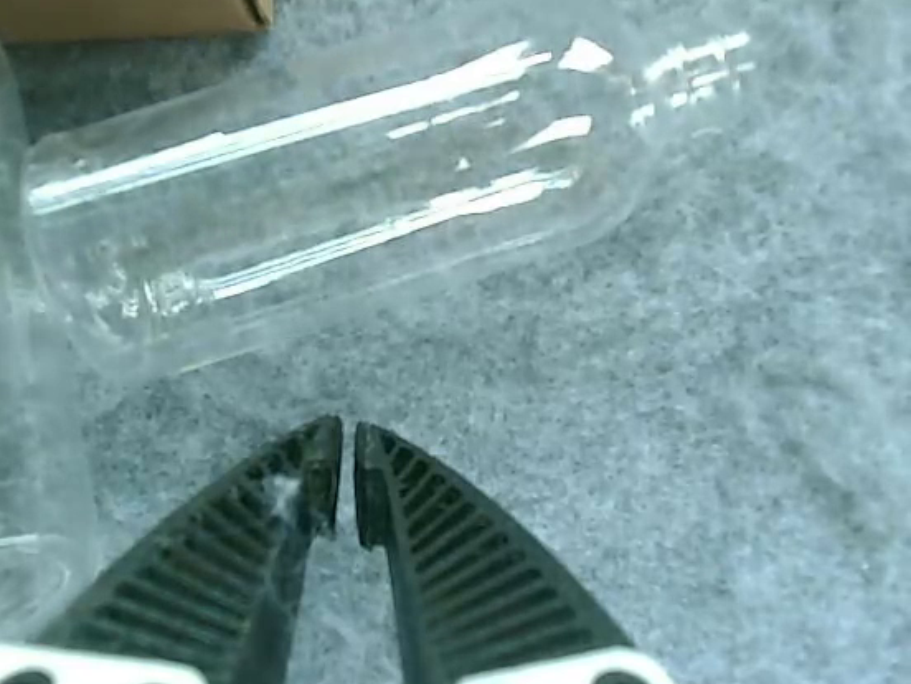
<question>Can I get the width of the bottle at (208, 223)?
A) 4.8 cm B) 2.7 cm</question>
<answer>A) 4.8 cm</answer>
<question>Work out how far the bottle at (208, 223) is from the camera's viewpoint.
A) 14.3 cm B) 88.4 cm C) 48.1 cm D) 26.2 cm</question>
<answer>A) 14.3 cm</answer>
